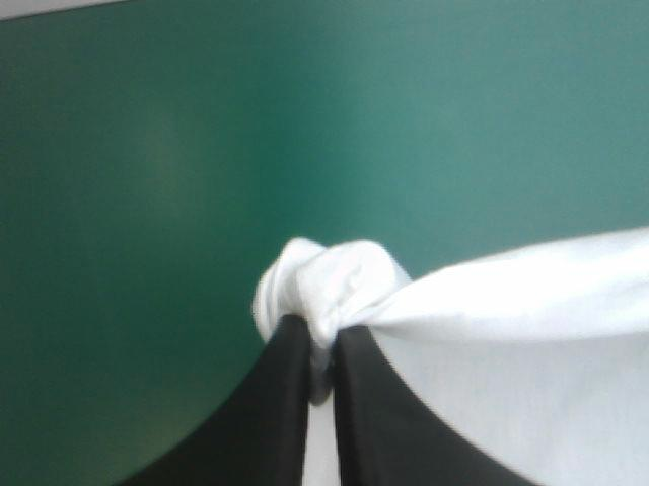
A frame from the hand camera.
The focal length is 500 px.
- Is the point at (423, 57) in excess of 64 centimeters from the lens?
- No.
- Estimate the distance from the camera to the point at (19, 370). I need it in cm. Reply in plain English.
- The distance between the camera and the point at (19, 370) comes out to 26.9 centimeters.
- Distance of the point at (584, 105) from the lens? I need it in cm. Reply in plain English.
- The scene depth at the point at (584, 105) is 28.8 centimeters.
